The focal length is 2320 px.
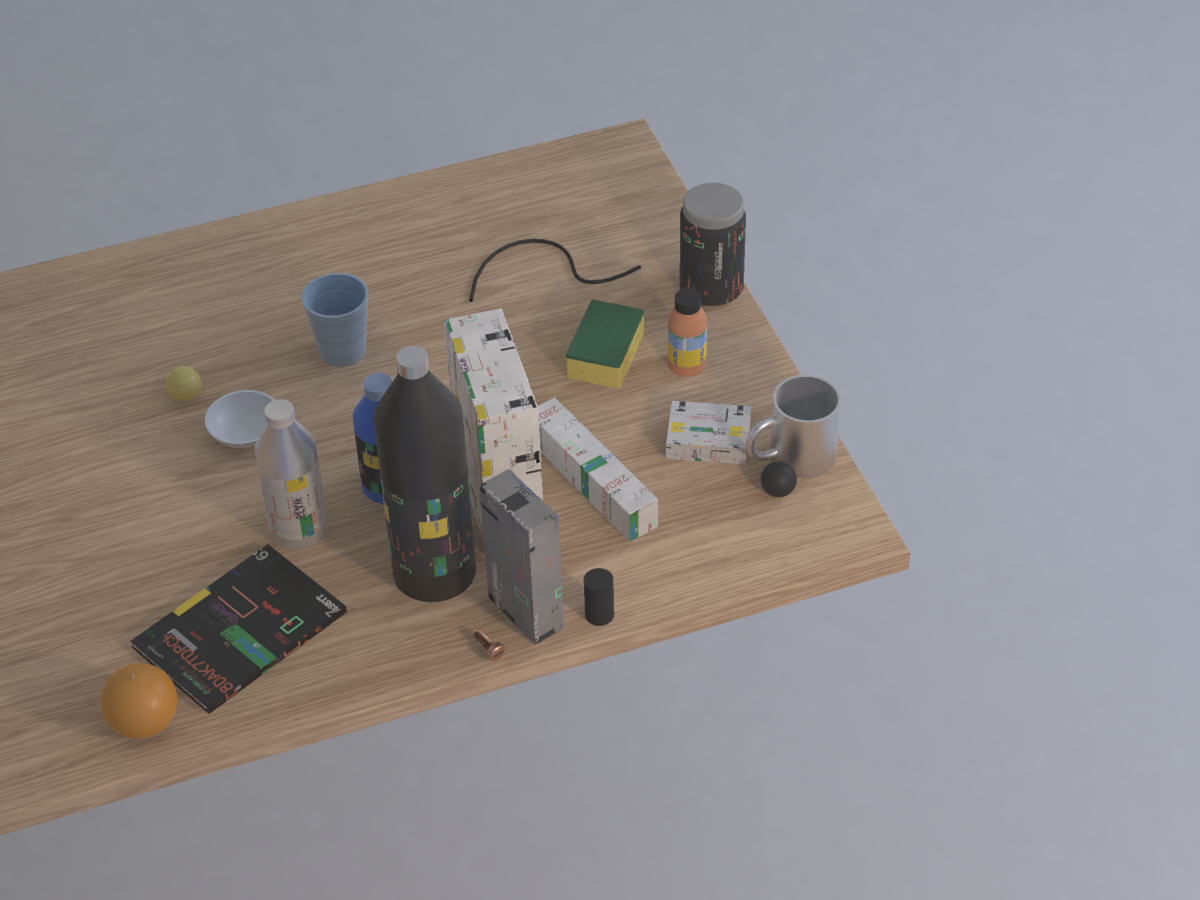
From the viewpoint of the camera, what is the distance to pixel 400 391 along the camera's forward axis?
2.239 meters

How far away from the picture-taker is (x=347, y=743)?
3.199 m

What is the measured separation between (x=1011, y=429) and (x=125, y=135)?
1677 millimetres

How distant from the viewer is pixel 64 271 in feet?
9.168

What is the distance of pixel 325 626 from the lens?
2394mm

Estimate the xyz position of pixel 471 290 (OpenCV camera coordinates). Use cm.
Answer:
(-15.2, -18.9, 275.0)

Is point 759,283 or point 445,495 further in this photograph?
point 759,283

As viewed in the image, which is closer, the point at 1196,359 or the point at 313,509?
the point at 313,509

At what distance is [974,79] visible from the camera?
4224 mm

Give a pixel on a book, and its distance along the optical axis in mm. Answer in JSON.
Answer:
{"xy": [238, 628], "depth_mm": 2385}

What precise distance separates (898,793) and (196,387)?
1130 mm

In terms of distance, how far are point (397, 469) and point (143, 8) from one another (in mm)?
2409

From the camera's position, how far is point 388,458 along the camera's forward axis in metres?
2.280

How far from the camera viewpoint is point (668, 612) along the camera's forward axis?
2402 millimetres

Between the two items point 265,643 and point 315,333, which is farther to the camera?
point 315,333

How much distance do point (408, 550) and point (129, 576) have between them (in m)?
0.315

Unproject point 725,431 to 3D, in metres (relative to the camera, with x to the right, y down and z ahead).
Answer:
(0.138, -0.020, 2.548)

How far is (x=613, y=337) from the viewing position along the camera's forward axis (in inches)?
103.91
